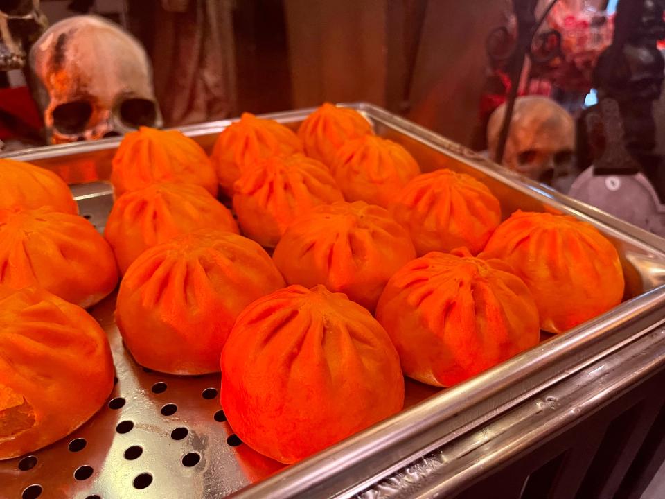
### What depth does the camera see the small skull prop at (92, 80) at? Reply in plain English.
Roughly 80.9 centimeters from the viewpoint.

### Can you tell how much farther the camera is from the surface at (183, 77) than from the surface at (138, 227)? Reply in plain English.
The surface at (183, 77) sits 23.6 centimeters further back.

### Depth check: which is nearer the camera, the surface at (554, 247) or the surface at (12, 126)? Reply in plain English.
That's the surface at (554, 247).

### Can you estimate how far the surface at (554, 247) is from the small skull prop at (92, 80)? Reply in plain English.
52.7 centimeters or so.

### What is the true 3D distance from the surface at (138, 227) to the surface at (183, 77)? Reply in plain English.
They're about 30.2 centimeters apart.

